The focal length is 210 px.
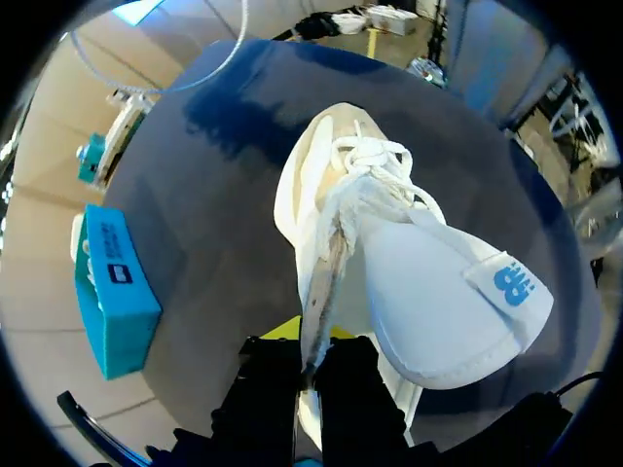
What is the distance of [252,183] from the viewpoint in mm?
291

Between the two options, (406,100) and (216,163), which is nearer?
(406,100)

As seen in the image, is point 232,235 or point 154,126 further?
point 154,126

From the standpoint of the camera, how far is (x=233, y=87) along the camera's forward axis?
35.0 cm

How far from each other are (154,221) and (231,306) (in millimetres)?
279

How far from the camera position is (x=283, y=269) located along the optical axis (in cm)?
26.0

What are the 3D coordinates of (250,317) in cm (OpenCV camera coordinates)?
(-8.3, 11.2, 26.7)

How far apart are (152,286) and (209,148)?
1.029 feet

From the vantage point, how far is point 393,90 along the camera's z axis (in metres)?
0.247

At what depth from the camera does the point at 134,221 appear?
1.288 ft

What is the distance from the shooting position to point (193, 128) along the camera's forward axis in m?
0.364

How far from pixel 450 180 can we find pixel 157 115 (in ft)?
2.670

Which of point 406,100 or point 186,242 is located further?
point 186,242

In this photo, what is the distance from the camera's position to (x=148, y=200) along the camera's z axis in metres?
0.379

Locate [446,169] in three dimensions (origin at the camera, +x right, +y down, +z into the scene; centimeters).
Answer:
(17.9, -9.0, 21.6)

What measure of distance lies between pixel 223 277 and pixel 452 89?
0.492 m

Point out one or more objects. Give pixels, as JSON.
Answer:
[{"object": "white tongue", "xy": [443, 301]}, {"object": "shoe", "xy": [321, 194]}]

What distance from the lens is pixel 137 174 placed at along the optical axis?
424 millimetres
